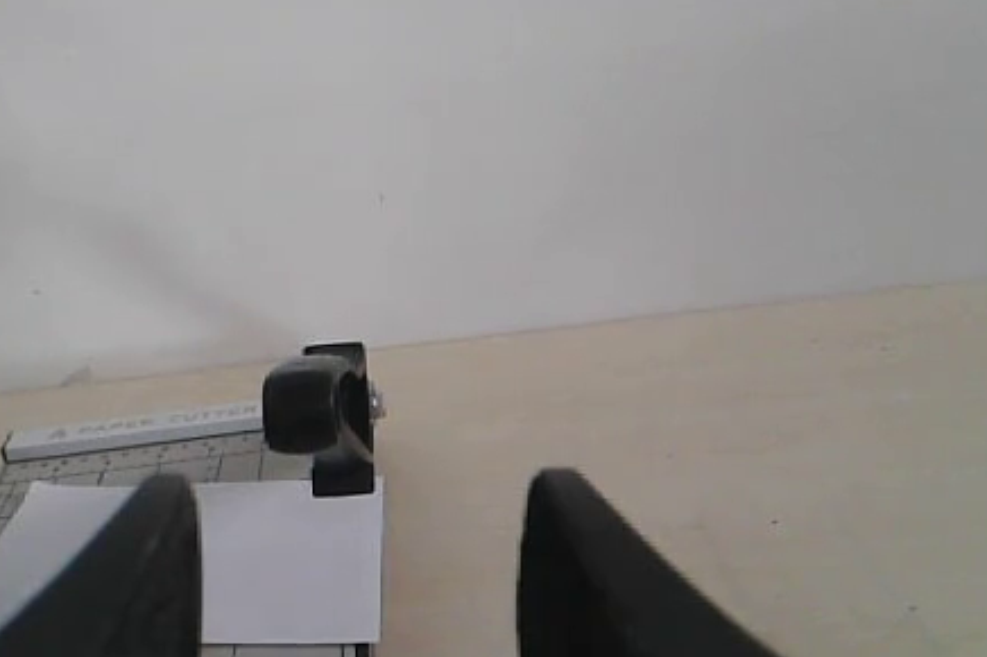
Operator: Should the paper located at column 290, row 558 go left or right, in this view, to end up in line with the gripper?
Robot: Right
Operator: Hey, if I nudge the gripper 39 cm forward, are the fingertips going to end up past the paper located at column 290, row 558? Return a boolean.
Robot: True
